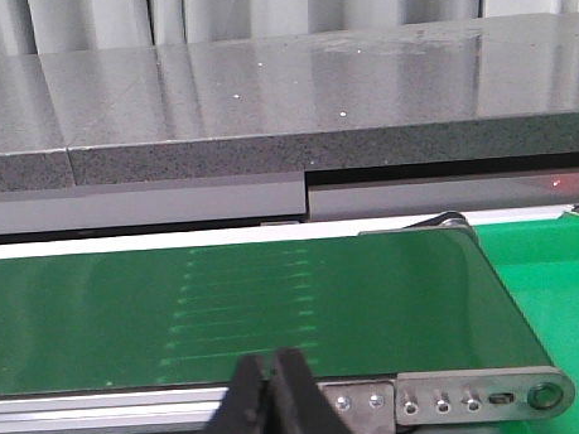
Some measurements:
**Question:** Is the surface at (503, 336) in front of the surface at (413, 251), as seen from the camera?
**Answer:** yes

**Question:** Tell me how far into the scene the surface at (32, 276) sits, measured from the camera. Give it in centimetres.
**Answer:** 40.6 cm

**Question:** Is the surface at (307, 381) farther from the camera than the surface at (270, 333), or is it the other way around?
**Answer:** the surface at (270, 333)

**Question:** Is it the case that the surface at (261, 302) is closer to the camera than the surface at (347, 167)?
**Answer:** yes

